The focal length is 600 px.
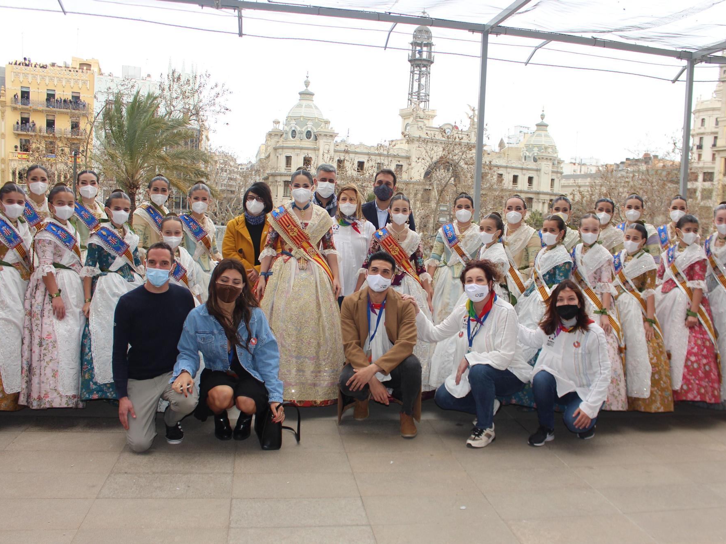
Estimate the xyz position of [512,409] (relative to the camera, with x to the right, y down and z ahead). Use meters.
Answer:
(1.20, 1.10, 4.82)

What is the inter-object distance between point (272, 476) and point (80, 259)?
2204mm

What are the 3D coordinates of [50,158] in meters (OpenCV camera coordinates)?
(-12.05, -4.40, 23.71)

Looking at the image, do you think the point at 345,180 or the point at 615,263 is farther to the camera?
the point at 345,180

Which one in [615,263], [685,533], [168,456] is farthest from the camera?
[615,263]

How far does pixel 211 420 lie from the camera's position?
4362mm

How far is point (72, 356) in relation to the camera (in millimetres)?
4205

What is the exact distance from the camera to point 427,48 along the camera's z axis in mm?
6369

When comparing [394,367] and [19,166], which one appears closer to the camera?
[394,367]

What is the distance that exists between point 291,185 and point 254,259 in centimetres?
79

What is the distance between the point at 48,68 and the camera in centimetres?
4489

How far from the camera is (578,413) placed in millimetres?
3898

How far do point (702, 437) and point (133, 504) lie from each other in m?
3.79

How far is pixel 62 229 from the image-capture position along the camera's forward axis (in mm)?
4239

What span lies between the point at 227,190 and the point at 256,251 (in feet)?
96.0

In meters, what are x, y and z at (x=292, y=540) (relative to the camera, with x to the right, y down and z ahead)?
(-0.32, 1.21, 2.73)

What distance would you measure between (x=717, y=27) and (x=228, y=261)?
471 cm

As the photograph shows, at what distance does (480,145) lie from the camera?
5.49m

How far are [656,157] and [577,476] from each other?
24.1 m

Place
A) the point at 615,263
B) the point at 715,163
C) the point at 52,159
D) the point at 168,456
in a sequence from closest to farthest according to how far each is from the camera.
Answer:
the point at 168,456 → the point at 615,263 → the point at 52,159 → the point at 715,163

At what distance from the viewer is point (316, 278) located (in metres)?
4.55

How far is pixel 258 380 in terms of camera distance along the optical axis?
3824 millimetres

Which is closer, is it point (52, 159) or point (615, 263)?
point (615, 263)
